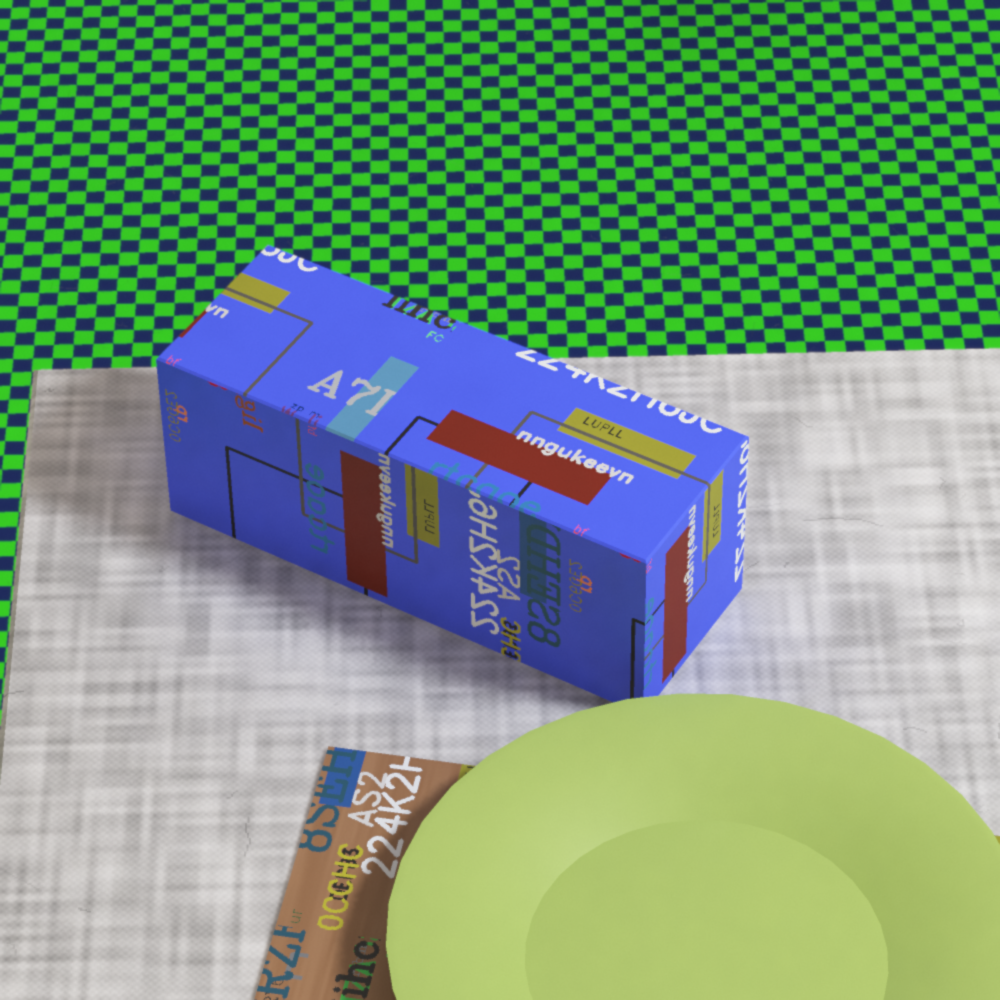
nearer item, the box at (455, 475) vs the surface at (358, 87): the box at (455, 475)
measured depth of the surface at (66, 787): 128cm
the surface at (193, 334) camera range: 133cm
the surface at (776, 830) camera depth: 126cm
